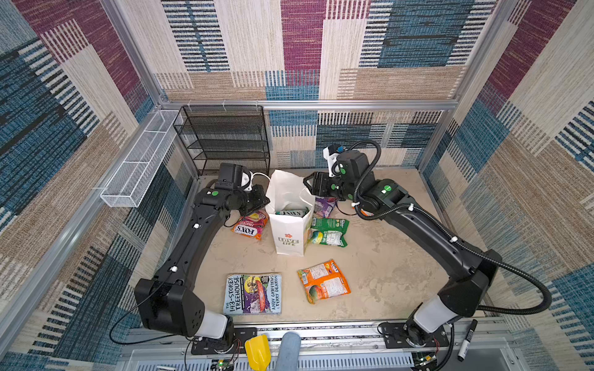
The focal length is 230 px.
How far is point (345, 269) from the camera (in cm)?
90.5
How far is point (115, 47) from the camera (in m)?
0.738
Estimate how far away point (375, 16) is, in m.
0.754
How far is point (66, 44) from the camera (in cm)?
57.7
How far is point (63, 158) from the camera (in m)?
0.561
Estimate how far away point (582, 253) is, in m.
0.558
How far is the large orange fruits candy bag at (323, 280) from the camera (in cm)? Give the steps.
Edges: (317, 262), (329, 298)
True span ≈ 13.0 cm
Apparent span = sqrt((329 - 317)^2 + (298 - 262)^2) = 38 px
Distance from the camera = focal length * true span / apparent span = 230 * 13.0 / 38 = 78.7 cm
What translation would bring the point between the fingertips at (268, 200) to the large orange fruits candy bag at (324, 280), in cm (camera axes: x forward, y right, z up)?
3.5, 19.4, -28.7
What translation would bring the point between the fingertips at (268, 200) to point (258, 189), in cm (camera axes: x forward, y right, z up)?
-10.1, -1.6, 3.8
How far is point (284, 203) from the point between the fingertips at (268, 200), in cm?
21.8
